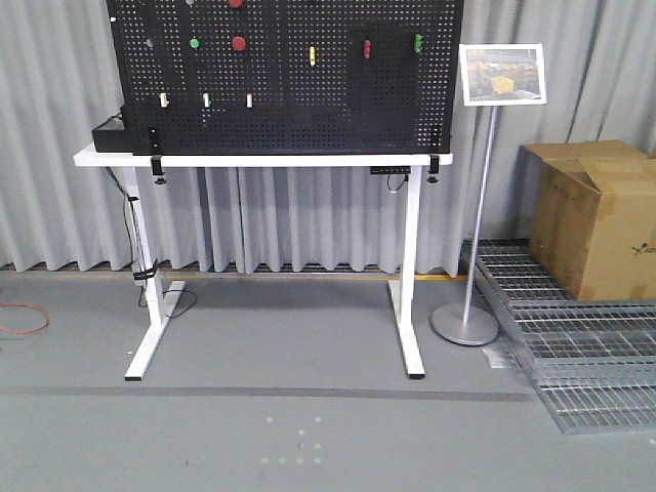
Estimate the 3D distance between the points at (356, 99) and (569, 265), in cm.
111.4
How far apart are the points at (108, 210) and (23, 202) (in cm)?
41.4
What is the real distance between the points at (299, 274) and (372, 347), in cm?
64.5
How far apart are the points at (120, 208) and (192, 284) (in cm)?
51.3
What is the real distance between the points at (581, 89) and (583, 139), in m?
0.227
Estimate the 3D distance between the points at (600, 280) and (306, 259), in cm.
131.6
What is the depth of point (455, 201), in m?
2.336
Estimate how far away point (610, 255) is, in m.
1.905
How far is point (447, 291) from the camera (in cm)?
241.9
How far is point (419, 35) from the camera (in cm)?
145.4
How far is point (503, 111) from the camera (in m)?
2.331
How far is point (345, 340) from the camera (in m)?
2.094
